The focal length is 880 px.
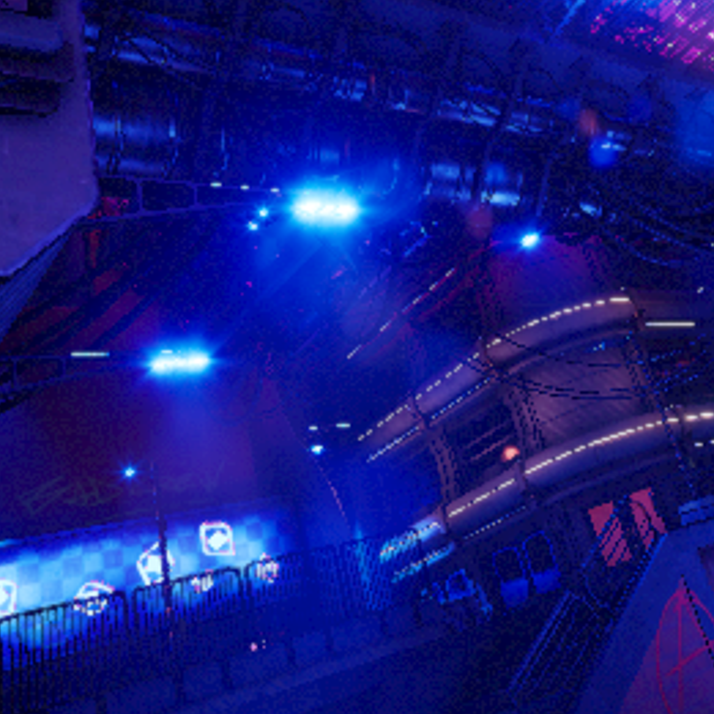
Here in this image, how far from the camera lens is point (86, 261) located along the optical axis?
31.9 meters

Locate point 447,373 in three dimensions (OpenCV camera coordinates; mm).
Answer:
(3669, 496, 34922)

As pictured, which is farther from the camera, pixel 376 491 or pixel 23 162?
pixel 376 491

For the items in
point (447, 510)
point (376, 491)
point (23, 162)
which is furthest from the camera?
point (376, 491)

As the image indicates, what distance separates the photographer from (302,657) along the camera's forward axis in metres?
22.4

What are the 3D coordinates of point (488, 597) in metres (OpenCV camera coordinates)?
(5.16, 8.58, 34.66)

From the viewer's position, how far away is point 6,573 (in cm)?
2661

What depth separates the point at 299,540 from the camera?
3072cm

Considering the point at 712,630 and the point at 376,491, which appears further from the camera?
the point at 376,491

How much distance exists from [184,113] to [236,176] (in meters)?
1.16

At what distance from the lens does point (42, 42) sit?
739 centimetres

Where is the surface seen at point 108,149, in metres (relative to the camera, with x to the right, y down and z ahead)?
(-3.13, -2.77, 11.92)

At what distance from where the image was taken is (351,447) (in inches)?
1589

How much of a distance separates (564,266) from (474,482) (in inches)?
354

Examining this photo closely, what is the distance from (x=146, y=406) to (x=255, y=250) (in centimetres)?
717

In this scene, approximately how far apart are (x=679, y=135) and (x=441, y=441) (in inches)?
825

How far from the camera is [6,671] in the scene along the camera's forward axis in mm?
25936

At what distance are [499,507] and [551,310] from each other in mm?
7211

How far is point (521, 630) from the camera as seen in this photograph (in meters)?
23.9

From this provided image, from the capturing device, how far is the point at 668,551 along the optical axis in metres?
20.1

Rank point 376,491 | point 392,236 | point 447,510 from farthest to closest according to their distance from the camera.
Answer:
point 376,491 → point 447,510 → point 392,236

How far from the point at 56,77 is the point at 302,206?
3394 mm

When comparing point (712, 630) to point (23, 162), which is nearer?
point (23, 162)
